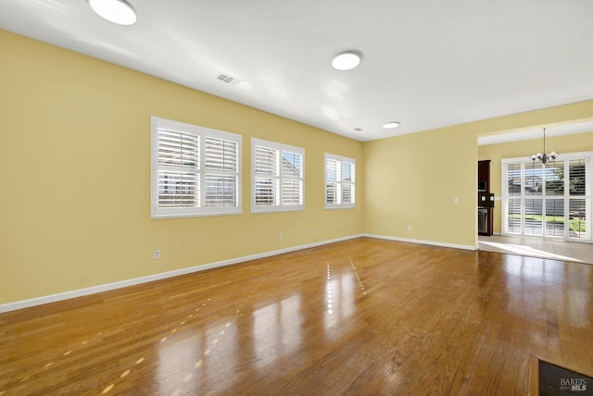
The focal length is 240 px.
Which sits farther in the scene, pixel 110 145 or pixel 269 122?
pixel 269 122

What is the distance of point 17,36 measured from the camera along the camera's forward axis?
2.60 meters

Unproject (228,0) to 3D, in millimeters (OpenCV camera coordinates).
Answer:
(-591, -1718, 2104)

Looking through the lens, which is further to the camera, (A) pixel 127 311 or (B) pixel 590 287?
(B) pixel 590 287

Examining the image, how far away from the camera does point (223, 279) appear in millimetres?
3473

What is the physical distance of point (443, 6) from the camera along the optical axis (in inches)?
84.1

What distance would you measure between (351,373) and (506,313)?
197 cm

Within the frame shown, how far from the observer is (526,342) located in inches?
77.7

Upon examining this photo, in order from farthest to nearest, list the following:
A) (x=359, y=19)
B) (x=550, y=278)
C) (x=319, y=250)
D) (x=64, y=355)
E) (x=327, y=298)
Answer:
(x=319, y=250) → (x=550, y=278) → (x=327, y=298) → (x=359, y=19) → (x=64, y=355)

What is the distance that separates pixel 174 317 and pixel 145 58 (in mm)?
3070

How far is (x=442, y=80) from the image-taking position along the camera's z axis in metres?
3.50

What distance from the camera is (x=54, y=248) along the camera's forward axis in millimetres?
2766

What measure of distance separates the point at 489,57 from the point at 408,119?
2385 millimetres

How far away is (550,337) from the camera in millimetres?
2055

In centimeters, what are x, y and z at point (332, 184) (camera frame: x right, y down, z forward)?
(94, -36, 641)

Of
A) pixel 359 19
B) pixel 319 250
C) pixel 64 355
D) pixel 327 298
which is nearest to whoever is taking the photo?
pixel 64 355

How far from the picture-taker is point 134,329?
218 centimetres

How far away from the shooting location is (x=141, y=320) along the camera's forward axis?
7.69 ft

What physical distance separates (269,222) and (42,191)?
10.5ft

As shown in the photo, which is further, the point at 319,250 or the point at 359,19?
the point at 319,250

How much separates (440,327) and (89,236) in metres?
4.00

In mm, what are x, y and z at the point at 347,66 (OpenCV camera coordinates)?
(647, -1662, 3049)

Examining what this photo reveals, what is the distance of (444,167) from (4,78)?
24.3 feet
